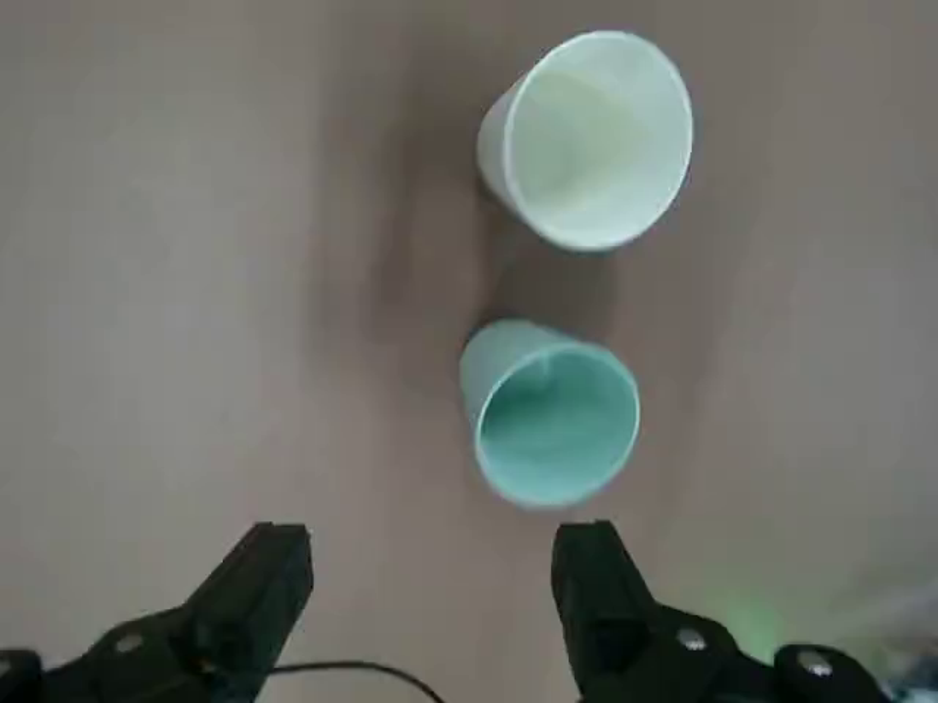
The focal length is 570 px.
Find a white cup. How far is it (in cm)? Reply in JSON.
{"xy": [584, 145], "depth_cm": 28.9}
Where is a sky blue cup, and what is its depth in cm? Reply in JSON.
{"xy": [551, 399], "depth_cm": 31.0}
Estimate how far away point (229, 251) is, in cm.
26.9
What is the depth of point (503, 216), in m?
0.296
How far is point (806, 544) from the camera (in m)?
0.435
